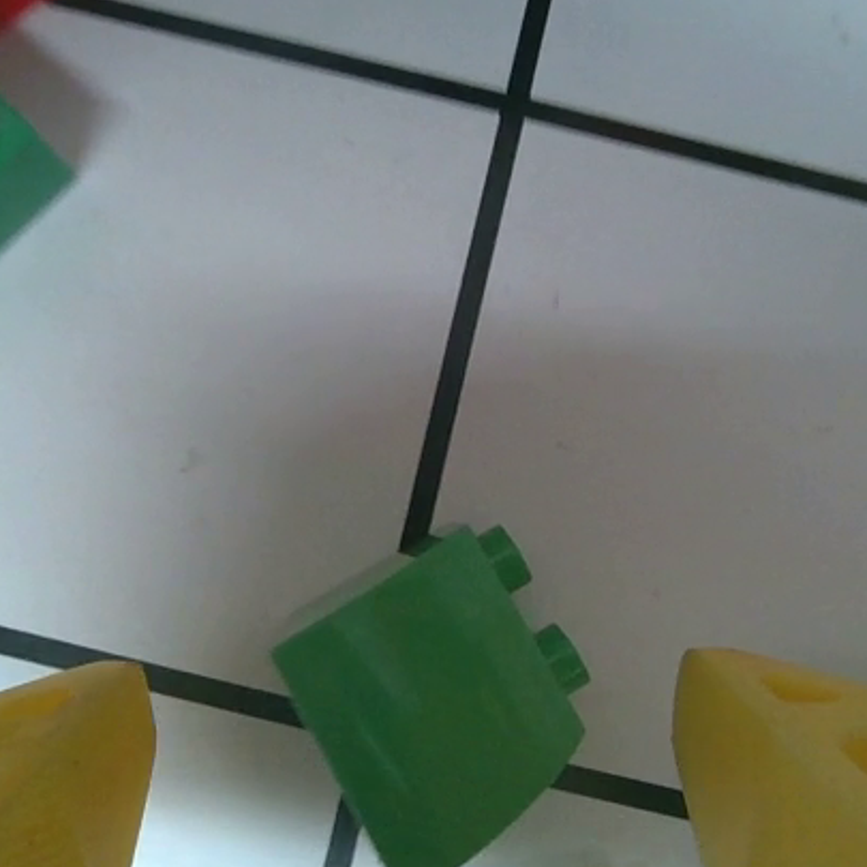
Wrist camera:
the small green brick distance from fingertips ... 7 mm
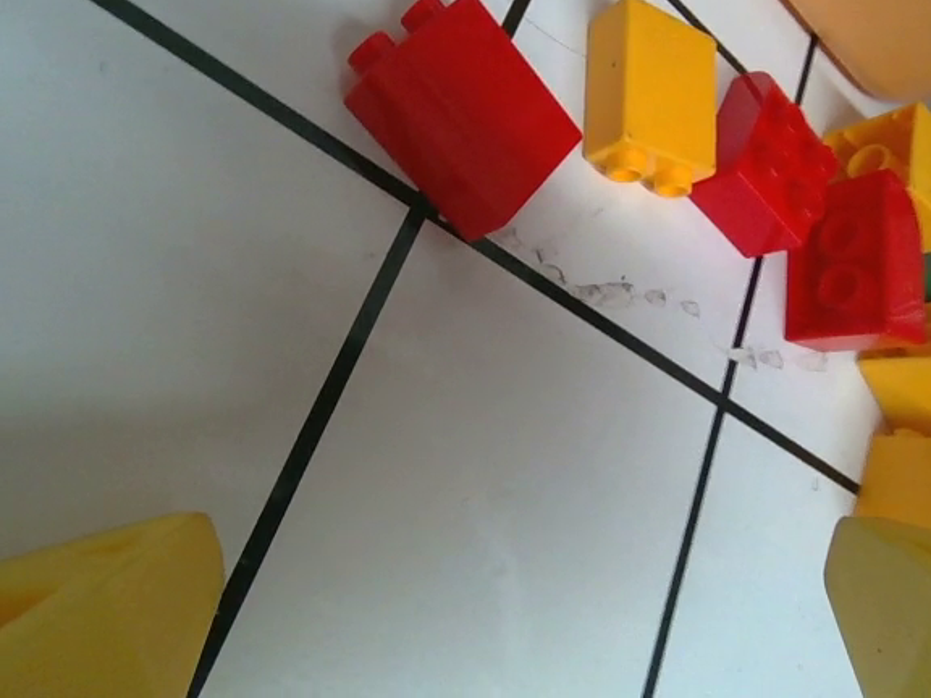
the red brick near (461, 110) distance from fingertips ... 80 mm
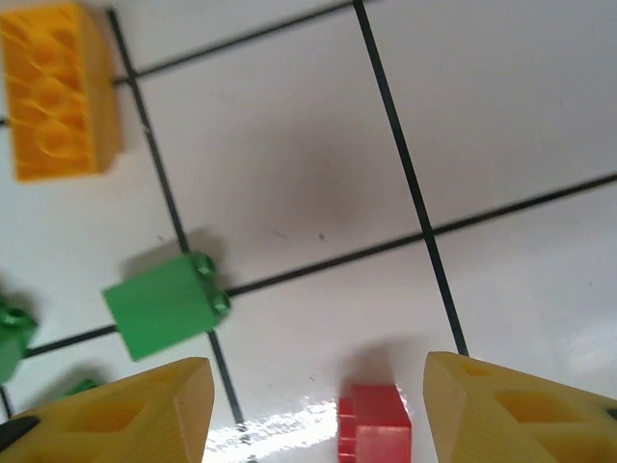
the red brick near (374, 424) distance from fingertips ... 55 mm
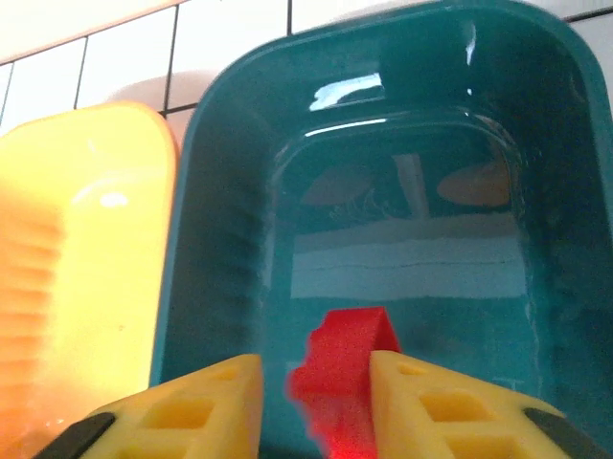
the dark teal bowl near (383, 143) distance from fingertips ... 146 mm
